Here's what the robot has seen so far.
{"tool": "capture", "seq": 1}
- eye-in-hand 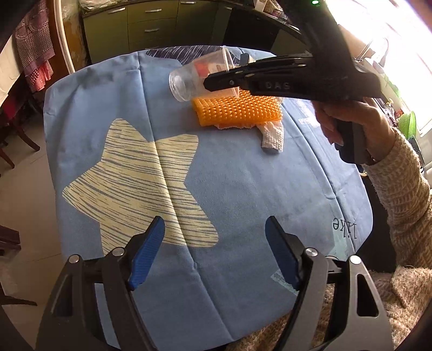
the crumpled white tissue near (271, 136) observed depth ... 0.250m.
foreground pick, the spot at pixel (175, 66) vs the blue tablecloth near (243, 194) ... The blue tablecloth near (243, 194).
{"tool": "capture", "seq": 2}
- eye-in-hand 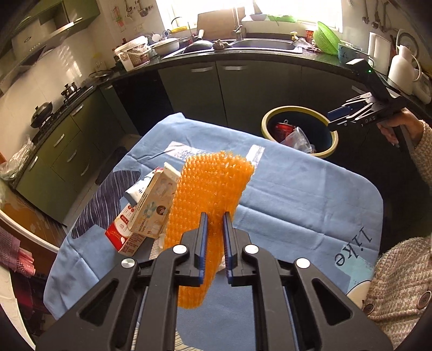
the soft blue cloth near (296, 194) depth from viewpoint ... 0.254m.
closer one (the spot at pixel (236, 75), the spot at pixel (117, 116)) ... The spot at pixel (236, 75).
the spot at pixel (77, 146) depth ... 1.152m.
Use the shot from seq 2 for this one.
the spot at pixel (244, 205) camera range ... 0.261m.
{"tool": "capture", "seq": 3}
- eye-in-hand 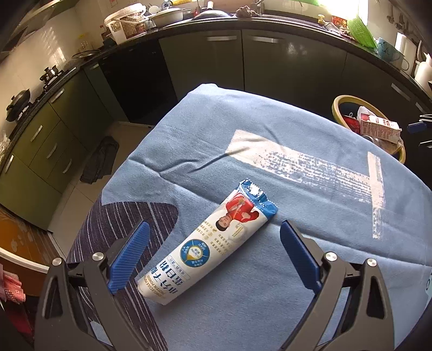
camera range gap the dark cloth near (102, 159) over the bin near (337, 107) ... 0.937m.
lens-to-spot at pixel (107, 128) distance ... 1.313m.
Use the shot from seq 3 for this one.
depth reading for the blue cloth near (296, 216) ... 0.129m.
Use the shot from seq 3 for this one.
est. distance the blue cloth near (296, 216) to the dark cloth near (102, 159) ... 1.507m.
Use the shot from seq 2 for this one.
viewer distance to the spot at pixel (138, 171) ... 0.339m.
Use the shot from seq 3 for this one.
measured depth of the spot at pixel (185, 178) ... 0.150m.
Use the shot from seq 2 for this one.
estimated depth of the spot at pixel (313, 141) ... 0.493m.
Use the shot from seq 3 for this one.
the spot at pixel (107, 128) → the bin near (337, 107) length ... 1.706m.
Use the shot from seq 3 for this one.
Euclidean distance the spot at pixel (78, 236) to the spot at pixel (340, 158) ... 0.295m.
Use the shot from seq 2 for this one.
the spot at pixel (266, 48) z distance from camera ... 0.568m.
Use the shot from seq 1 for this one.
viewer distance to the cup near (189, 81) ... 0.193m.
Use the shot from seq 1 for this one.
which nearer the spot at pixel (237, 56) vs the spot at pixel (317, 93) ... The spot at pixel (317, 93).
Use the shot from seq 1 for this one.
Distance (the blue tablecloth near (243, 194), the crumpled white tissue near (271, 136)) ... 0.110m.
